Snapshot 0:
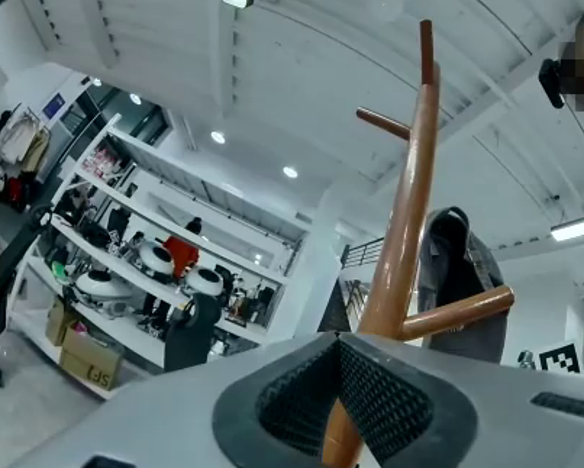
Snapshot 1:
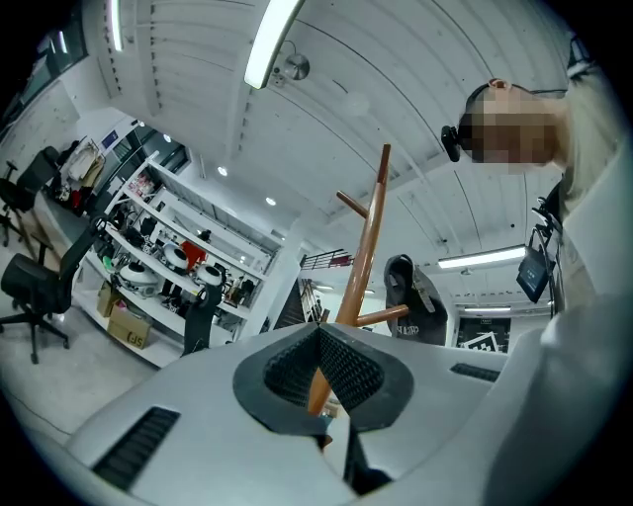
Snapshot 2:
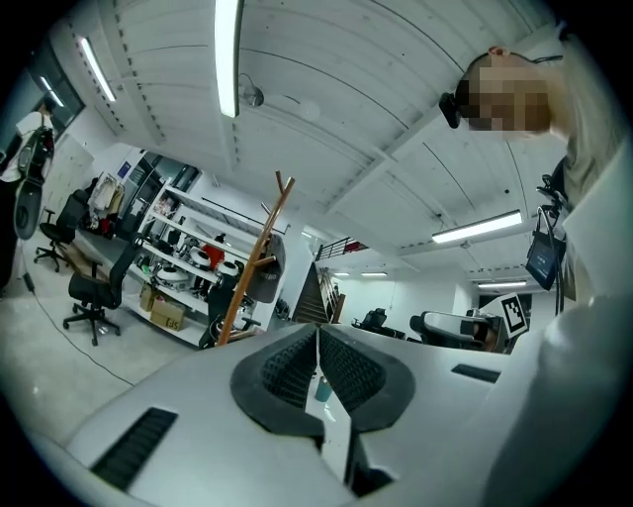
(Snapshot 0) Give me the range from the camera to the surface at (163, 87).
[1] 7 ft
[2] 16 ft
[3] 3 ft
1
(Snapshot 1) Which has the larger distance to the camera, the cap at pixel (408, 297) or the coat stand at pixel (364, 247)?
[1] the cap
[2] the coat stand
1
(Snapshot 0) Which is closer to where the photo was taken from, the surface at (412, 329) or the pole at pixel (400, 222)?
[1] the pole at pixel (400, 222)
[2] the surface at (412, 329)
2
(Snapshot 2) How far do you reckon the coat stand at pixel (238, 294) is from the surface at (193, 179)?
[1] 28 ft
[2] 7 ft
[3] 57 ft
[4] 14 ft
1
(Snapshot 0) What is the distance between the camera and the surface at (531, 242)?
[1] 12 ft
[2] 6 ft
2
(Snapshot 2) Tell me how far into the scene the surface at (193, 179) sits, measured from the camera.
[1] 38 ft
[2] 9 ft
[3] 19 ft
3
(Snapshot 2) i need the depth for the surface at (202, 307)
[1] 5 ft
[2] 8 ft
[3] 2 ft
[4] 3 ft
1
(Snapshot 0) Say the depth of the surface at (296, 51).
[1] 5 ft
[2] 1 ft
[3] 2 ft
1
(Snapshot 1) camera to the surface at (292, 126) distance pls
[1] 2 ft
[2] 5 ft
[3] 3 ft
2
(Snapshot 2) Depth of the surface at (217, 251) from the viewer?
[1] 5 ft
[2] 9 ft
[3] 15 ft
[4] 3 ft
2
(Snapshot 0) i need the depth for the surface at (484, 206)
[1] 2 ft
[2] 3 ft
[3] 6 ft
3
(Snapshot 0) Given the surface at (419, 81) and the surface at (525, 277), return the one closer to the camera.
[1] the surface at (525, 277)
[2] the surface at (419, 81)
2
